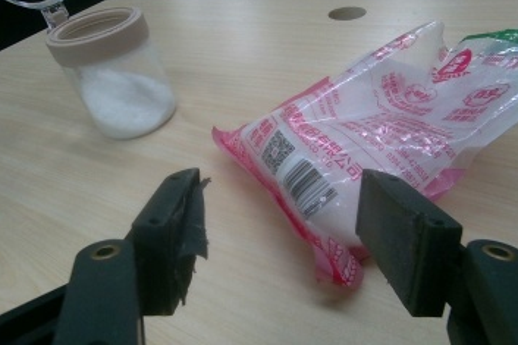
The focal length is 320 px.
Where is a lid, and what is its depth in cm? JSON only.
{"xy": [85, 47], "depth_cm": 23.2}
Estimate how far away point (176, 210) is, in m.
0.077
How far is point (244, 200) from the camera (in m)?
0.221
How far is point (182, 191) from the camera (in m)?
0.085
